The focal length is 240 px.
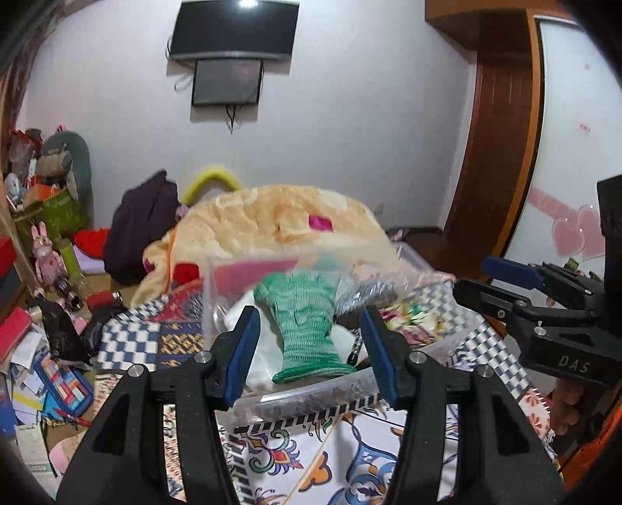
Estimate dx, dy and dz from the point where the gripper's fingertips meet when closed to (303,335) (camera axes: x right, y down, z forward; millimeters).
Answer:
(-5, 26, 35)

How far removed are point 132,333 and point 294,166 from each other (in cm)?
147.8

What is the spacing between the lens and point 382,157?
5.578 feet

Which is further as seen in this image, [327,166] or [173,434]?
[327,166]

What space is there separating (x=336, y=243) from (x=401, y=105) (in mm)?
1503

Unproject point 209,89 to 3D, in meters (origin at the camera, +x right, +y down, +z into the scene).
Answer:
(-0.573, -0.908, 1.030)

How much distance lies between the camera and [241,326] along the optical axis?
0.097 m

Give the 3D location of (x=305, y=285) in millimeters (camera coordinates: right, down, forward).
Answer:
(-5, 30, 207)

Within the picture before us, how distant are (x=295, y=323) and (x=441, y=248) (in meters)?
2.318

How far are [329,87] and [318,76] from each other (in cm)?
11.0

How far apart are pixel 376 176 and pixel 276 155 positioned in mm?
807

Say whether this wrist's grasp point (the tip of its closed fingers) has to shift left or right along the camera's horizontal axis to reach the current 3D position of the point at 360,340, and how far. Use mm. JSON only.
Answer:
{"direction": "right", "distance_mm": 43}

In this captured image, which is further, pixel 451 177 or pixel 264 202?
pixel 451 177

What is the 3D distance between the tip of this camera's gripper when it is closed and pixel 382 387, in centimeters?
6.4

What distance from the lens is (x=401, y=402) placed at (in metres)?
0.061

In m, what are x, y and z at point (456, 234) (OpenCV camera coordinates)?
(1.460, -0.160, 2.081)

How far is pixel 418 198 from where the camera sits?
2035 millimetres

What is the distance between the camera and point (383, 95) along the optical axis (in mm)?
1423

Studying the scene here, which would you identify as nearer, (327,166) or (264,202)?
(264,202)

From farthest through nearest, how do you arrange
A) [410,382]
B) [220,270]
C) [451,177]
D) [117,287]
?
1. [451,177]
2. [117,287]
3. [220,270]
4. [410,382]

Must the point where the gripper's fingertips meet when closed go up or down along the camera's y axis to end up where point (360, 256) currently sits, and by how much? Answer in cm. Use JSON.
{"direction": "up", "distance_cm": 2.7}

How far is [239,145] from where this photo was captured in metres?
1.338

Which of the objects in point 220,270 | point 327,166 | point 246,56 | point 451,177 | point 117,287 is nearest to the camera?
point 220,270

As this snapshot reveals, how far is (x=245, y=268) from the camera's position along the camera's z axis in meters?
0.257

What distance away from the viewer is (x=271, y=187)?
32.22 inches

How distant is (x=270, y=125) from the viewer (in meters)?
1.334

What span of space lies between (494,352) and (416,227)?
7.147ft
